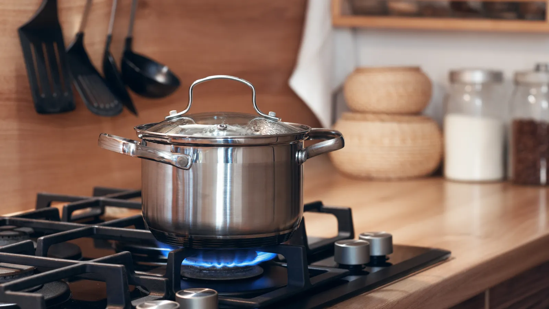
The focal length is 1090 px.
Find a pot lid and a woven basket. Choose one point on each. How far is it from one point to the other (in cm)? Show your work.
Pot lid: at (222, 121), depth ≈ 120.6 cm
Woven basket: at (387, 146), depth ≈ 193.8 cm
Difference in the image plane ≈ 26.0 cm
Depth difference = 193.8 - 120.6 = 73.2 cm
Total distance = √(difference in the image plane² + depth difference²) = √(26.0² + 73.2²) = 77.7 cm
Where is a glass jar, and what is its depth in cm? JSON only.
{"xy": [474, 127], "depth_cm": 193.0}
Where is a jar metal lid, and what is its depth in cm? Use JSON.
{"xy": [475, 76], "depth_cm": 190.8}
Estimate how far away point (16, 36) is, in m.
1.544
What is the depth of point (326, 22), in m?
2.103
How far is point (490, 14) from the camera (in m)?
1.918
